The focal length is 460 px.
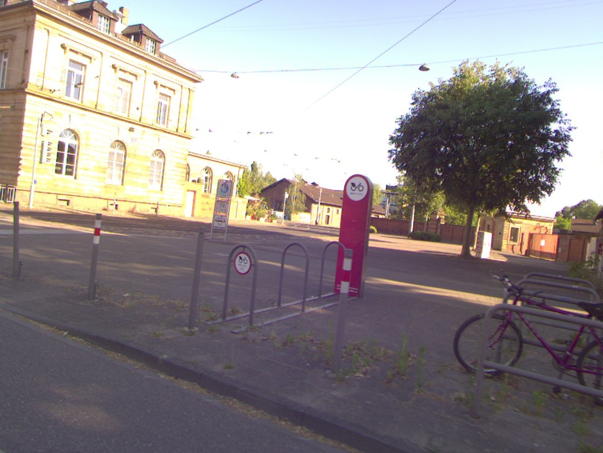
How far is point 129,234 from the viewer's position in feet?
50.2

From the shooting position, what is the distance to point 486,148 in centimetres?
1856

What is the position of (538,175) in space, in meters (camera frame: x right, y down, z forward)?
(10.12, -2.09, 19.56)

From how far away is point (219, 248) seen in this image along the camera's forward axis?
14.2 m

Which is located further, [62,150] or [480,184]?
[62,150]

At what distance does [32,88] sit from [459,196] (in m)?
22.9

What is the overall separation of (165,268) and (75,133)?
72.7 feet

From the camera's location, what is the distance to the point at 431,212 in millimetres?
47598

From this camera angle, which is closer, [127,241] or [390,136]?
[127,241]

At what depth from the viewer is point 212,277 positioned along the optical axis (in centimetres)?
868

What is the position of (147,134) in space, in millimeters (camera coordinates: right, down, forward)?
(-10571, -6109, 31736)

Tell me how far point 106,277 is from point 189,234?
1182cm

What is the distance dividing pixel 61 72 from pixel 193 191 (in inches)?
518

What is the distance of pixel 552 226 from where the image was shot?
43.2m

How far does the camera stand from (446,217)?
210 feet

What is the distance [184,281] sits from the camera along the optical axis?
7.91 m

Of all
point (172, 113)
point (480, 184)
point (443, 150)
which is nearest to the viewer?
point (480, 184)

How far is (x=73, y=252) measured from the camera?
988 cm

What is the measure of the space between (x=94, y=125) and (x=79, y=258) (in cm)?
2173

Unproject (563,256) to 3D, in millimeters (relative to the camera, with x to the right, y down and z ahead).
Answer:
(18752, 2046, 32956)

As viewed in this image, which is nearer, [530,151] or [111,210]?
[530,151]

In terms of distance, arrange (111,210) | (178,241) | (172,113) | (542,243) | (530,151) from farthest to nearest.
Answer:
(542,243), (172,113), (111,210), (530,151), (178,241)

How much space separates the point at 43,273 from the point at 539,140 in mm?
19061
